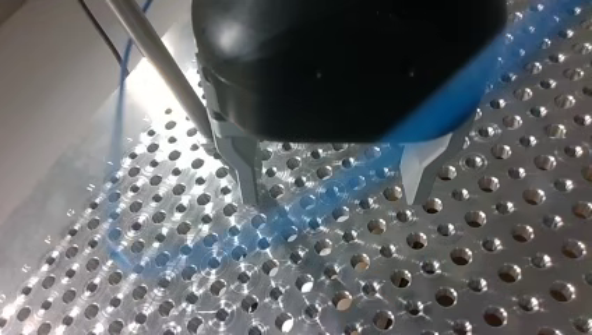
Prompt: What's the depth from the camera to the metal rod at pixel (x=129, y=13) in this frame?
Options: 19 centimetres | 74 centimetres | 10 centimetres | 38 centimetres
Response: 19 centimetres

